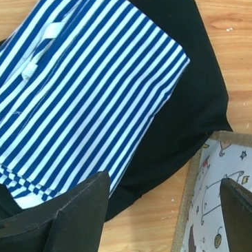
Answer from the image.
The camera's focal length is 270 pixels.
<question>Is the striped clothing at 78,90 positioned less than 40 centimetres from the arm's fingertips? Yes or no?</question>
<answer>yes</answer>
